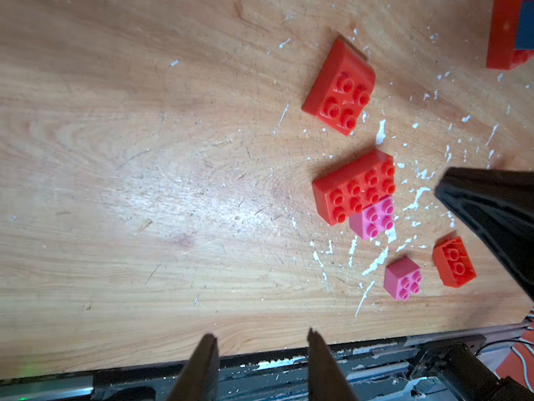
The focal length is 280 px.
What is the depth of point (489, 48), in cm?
22.8
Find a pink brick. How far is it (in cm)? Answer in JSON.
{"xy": [402, 274], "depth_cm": 29.2}
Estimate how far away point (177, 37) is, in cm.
14.3
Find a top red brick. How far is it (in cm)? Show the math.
Pixel: (339, 97)
Opposite edges: (318, 74), (369, 99)
Apparent span = √((369 − 318)² + (99 − 74)²) = 57 px
Actual span ≈ 3.7 cm
Distance = focal length × actual span / apparent span = 280 × 3.7 / 57 = 18.2 cm
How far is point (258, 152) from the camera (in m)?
0.188
